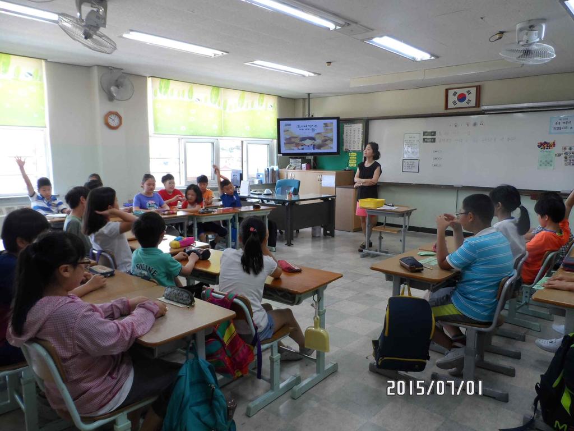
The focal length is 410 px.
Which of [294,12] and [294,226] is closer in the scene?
[294,12]

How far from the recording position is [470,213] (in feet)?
8.33

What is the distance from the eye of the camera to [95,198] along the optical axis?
2.83 meters

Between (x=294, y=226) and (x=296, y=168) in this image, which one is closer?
(x=294, y=226)

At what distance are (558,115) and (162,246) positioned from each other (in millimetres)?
6013

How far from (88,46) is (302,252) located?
3.87 metres

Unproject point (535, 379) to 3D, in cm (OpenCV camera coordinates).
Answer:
(159, 104, 264)

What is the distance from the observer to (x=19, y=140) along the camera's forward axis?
5.63 m

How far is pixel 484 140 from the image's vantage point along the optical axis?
6836mm

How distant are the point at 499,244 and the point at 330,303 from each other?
1895 mm

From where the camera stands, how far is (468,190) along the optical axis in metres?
7.12

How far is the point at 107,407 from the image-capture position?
155cm

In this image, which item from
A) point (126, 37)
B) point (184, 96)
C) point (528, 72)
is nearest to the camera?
point (126, 37)

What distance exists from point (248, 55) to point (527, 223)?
3.78m

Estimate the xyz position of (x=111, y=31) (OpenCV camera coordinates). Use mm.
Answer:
(-1811, -1898, 4273)

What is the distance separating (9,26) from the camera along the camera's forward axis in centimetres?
413

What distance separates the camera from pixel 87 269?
2471mm

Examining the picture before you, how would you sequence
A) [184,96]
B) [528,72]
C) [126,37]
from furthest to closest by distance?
[184,96]
[528,72]
[126,37]

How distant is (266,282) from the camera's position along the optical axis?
2406 millimetres

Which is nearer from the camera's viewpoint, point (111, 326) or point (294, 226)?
point (111, 326)

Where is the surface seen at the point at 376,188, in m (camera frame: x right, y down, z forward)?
(1.51, -0.46, 6.98)

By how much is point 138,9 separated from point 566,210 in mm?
4213

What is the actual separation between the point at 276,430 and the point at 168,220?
3466 mm
